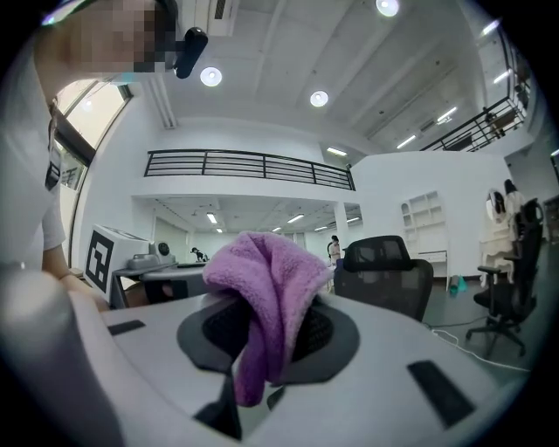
Q1. Does point (238,106) sit beyond the 6.4 m mark from the camera?
A1. nope

Q2. Please determine whether point (300,151) is closer to the camera than point (374,230).
A2. nope

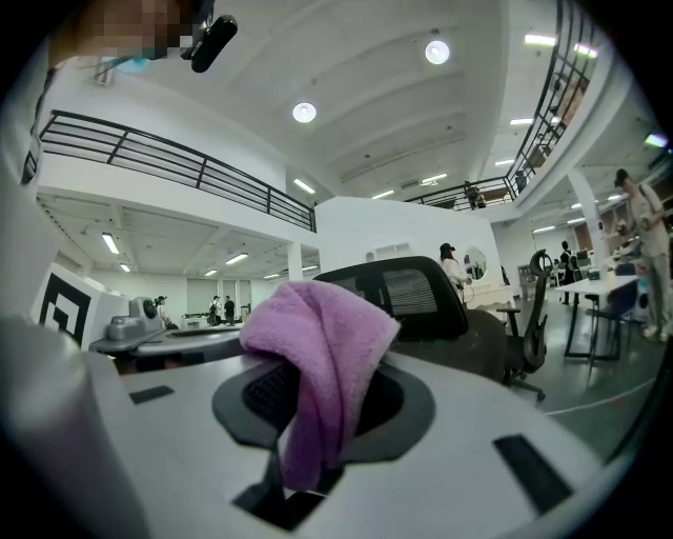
Q3. Does point (407,225) sit beyond the 5 m mark from the camera?
A3. nope

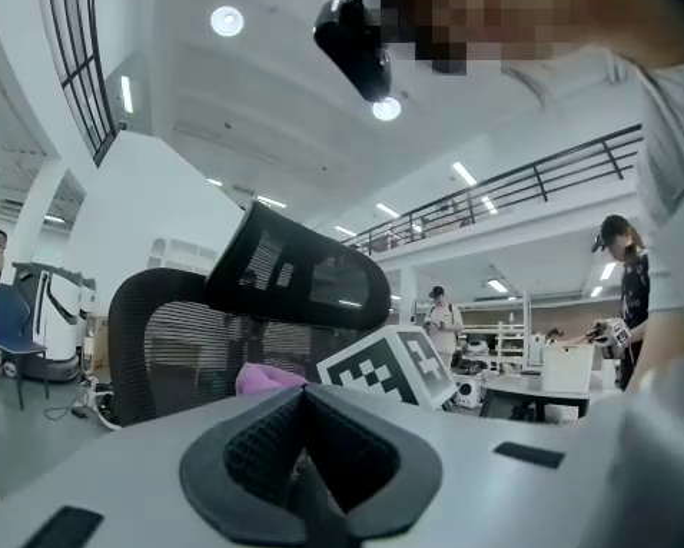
Q4. Does point (130,173) sit beyond the 0.8 m mark from the camera?
A4. yep

